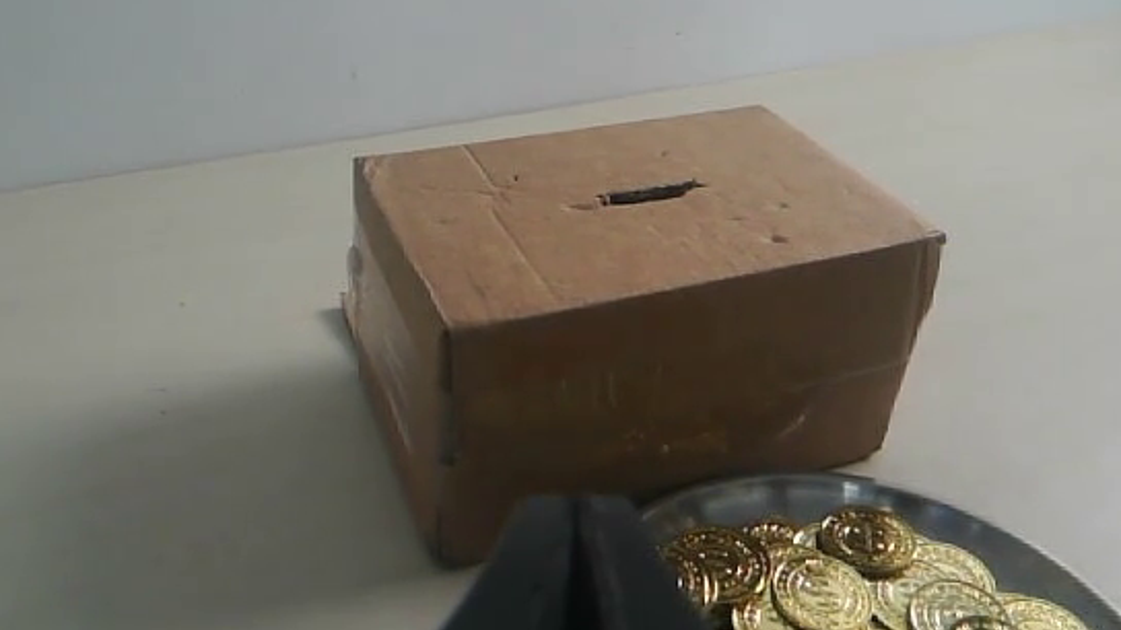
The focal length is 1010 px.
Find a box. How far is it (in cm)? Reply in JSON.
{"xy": [639, 309], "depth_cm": 33.4}
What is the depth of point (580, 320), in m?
0.33
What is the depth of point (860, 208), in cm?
39.0
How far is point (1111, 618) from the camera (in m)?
0.34
